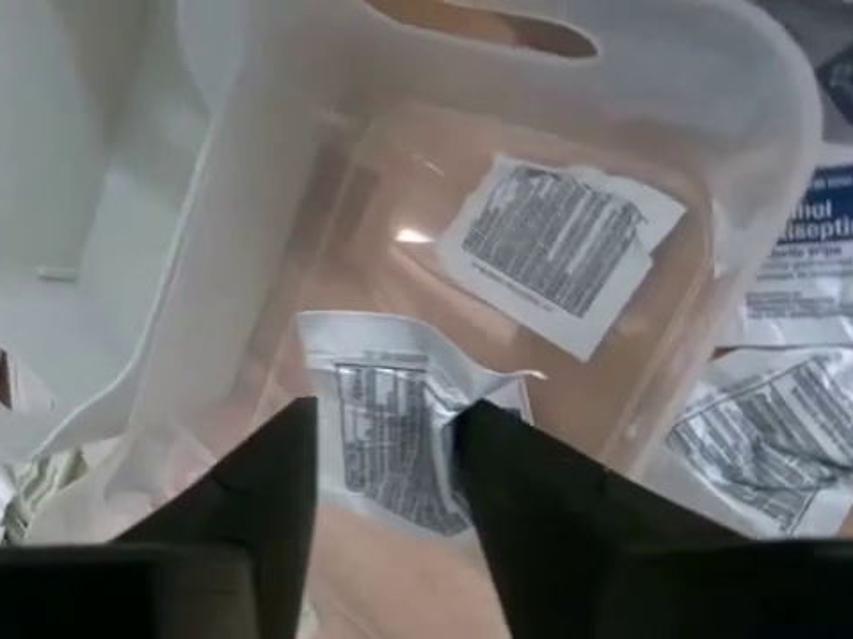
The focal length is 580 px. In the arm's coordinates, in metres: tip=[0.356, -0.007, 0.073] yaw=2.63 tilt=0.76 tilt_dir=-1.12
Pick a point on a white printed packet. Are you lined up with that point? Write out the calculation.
White printed packet: pixel (388, 435)
Where the gripper would land if it went straight down: (421, 415)
Offset right in the image ≈ -0.009 m
Offset up in the image ≈ -0.005 m
Image right, in the arm's axes = (cos(yaw), sin(yaw)) = (cos(2.63), sin(2.63)) = (-0.872, 0.490)
Image up, in the arm's axes = (-sin(yaw), cos(yaw)) = (-0.490, -0.872)
Move = offset right × image right + offset up × image up = -0.009 × (-0.872, 0.490) + (-0.005) × (-0.490, -0.872) = (0.010, 0.000) m
Target = tip + move = (0.356, -0.007) + (0.010, 0.000) = (0.366, -0.007) m
Length of the move = √(0.010² + 0.000²) = 0.010 m
Lined up (within 0.02 m)? 0.010 < 0.02, so yes
